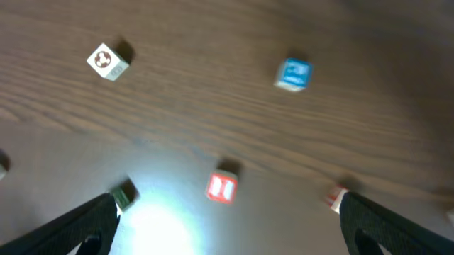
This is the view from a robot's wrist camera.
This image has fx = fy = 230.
Operator: Project the fingertip-to-blue block vector onto the approach axis: how long is it? Tell me briefly.
Robot: 20.7 cm in the pointing direction.
Operator: Which way and how far, horizontally and vertically, to line the fingers up with the blue block? Tell me briefly.
Robot: Just 8.3 cm right and 1.8 cm up.
